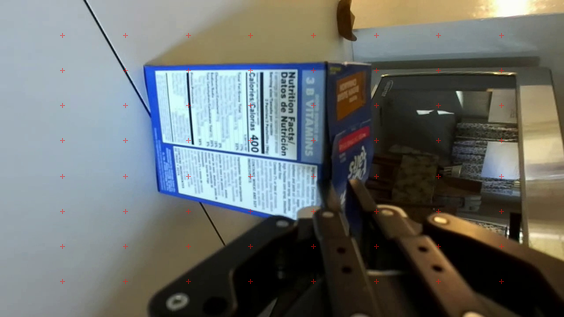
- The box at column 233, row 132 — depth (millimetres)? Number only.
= 197
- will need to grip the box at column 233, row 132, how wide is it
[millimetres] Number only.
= 92
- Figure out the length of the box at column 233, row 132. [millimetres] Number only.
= 155
